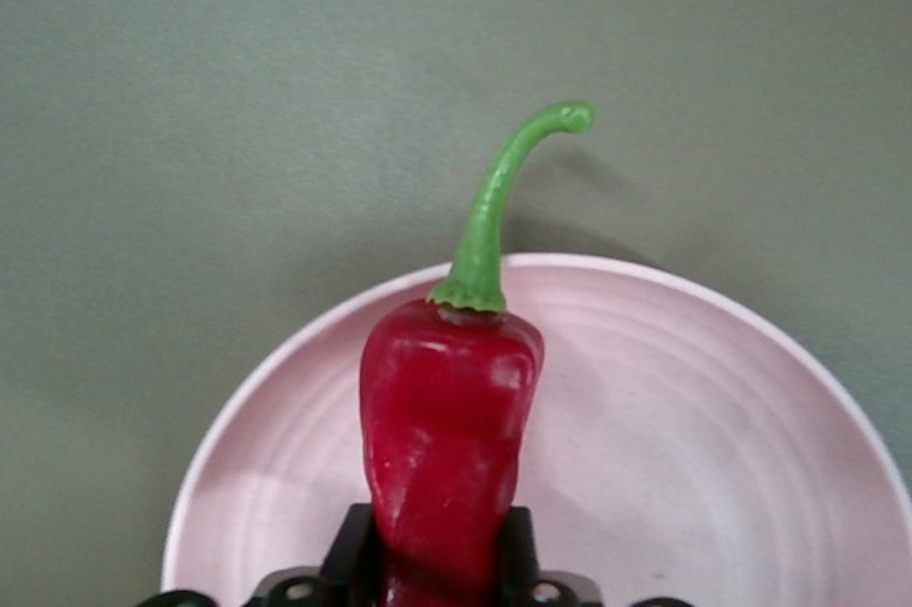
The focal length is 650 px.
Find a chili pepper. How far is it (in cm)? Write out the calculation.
Location: (449, 373)
Edge pixels: (360, 387), (526, 416)
Span in the image = √((526 − 360)² + (416 − 387)²) = 169 px
Physical span ≈ 3.6 cm
Depth = focal length × physical span ÷ span in the image = 650 × 3.6 ÷ 169 = 13.8 cm
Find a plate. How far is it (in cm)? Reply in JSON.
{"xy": [701, 467], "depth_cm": 17.5}
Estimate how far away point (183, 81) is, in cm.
17.9
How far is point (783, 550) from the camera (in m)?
0.178
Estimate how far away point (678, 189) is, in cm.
17.5
